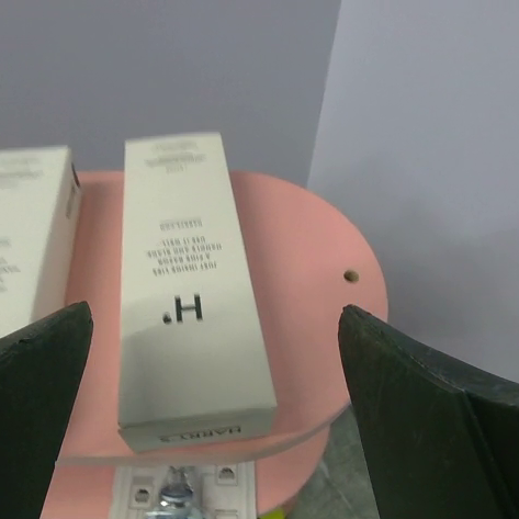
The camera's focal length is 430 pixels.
<question>open gripper how much for the white box at (194, 386)?</question>
<answer>My estimate is 5.5cm.</answer>
